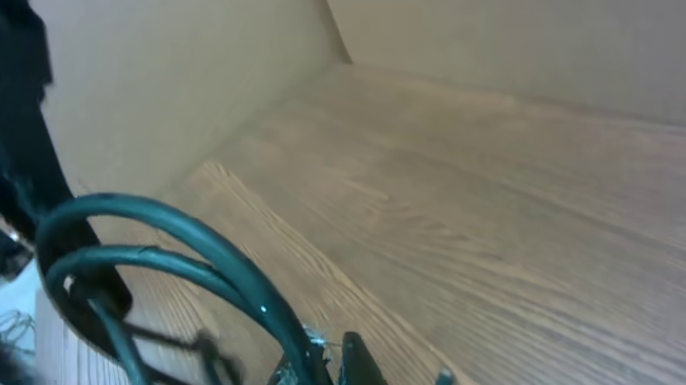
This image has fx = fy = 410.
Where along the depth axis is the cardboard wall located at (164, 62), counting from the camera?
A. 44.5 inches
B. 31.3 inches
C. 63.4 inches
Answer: B.
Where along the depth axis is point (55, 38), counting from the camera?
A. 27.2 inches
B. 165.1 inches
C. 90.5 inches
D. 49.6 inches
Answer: A.
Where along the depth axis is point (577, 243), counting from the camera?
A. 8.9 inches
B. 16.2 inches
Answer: B.
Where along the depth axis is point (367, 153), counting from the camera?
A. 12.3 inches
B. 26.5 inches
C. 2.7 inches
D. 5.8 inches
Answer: B.
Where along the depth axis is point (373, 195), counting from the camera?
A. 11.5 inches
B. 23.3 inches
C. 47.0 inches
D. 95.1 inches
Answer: B.
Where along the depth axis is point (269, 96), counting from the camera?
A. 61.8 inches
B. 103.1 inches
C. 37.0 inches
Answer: C.
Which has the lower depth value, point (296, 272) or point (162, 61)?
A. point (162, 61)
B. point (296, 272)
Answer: B.
